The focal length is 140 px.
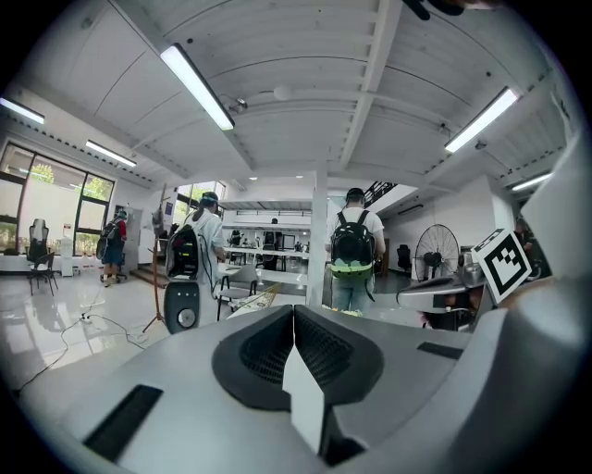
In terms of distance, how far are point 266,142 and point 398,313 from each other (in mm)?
3930

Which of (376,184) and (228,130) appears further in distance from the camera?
(376,184)

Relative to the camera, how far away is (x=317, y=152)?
7.636ft

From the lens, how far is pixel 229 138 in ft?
5.94

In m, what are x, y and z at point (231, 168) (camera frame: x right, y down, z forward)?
(-1.442, -1.618, 2.828)

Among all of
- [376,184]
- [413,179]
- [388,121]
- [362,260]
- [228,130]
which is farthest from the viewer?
[376,184]

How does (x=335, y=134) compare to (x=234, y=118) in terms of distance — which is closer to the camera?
(x=234, y=118)

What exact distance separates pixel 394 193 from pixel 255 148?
3936 mm

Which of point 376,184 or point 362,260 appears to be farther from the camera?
point 376,184

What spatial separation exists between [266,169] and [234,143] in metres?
0.88

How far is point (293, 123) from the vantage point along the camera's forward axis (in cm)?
169.0

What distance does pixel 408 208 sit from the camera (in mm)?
3902

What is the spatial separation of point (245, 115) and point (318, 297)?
3.16m

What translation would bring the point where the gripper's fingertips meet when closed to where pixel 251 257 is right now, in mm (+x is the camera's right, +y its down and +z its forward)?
(-1921, 780, 5796)

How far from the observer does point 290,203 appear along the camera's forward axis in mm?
2282

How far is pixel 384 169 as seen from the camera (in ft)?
8.06

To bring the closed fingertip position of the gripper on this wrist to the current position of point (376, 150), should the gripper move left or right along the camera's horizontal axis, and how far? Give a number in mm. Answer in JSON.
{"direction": "right", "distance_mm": 1432}

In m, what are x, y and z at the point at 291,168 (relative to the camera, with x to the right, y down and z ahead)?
(-0.063, -1.436, 2.645)

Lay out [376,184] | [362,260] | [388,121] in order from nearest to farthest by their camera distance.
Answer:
1. [362,260]
2. [388,121]
3. [376,184]

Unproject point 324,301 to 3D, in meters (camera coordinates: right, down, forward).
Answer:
(0.575, 1.231, 2.576)

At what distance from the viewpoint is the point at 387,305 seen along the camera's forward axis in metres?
2.41

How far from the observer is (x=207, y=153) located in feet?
7.56

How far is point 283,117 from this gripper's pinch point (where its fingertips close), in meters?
2.29

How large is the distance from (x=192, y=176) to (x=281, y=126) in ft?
8.96

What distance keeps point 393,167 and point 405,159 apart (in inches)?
13.02

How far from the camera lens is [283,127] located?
5.805 feet

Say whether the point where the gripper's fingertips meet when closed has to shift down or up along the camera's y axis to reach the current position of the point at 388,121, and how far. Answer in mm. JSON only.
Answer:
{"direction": "up", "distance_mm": 1675}
